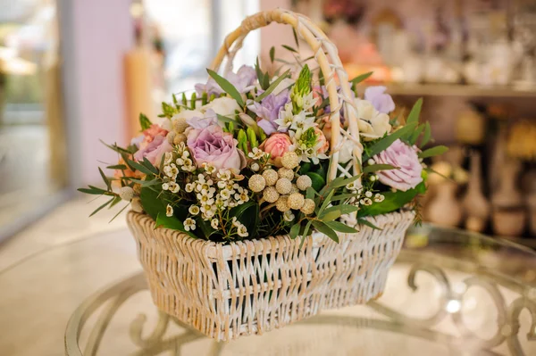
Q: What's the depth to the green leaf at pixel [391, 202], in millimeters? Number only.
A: 948
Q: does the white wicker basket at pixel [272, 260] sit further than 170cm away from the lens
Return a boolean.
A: False
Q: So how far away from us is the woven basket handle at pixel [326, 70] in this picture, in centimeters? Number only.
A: 88.0
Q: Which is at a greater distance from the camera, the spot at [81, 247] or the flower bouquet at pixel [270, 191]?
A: spot at [81, 247]
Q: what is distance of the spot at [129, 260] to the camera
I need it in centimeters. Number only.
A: 127.2
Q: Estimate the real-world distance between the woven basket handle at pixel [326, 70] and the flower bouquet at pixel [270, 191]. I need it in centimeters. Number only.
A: 14.8
